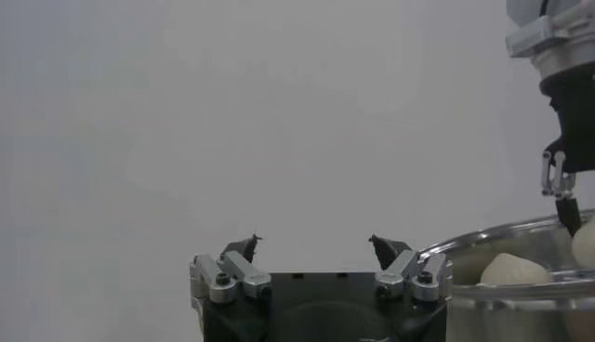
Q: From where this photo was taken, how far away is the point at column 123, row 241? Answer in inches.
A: From where the picture was taken, the point at column 123, row 241 is about 23.2 inches away.
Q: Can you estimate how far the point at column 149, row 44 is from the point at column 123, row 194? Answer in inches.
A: Straight-line distance, the point at column 123, row 194 to the point at column 149, row 44: 12.2 inches.
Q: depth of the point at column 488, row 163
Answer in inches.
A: Along the camera's viewing axis, the point at column 488, row 163 is 27.5 inches out.
